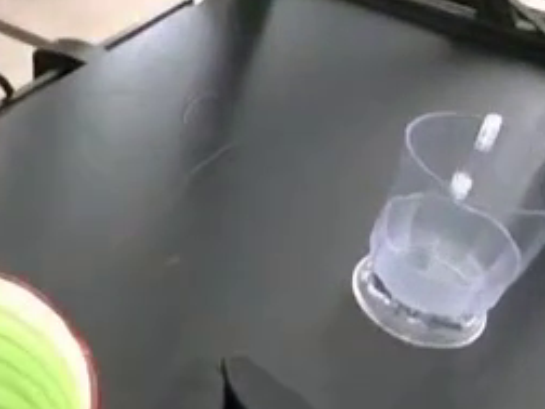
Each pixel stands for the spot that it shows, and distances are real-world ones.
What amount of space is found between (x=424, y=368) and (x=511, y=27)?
0.40 meters

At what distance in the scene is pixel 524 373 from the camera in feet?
1.11

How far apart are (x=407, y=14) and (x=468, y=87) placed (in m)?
0.12

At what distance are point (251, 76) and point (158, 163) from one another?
13.6 cm

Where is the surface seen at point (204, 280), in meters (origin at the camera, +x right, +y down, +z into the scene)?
(-0.034, 0.037, 0.342)

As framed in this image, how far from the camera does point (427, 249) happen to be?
318 millimetres

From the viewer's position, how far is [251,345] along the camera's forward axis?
315 mm

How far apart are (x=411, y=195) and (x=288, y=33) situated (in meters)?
0.32

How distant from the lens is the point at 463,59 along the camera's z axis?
1.989 feet

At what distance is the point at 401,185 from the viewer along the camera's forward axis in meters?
0.31

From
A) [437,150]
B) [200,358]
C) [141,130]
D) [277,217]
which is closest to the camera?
[200,358]

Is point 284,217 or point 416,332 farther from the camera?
point 284,217

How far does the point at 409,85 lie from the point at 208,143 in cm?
18.8

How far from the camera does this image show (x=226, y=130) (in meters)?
0.45

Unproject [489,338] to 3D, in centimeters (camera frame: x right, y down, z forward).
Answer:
(10.2, 6.5, 35.3)

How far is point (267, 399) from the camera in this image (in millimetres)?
86

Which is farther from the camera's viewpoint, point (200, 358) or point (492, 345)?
point (492, 345)

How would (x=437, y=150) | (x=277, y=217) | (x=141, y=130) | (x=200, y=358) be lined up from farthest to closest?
1. (x=141, y=130)
2. (x=277, y=217)
3. (x=437, y=150)
4. (x=200, y=358)

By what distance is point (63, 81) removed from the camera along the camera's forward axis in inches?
18.12

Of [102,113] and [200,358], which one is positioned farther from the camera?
[102,113]

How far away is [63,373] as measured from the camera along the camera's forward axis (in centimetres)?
15.9

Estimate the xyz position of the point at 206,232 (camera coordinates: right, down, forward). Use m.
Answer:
(-0.036, 0.015, 0.370)

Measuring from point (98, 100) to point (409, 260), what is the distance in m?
0.23
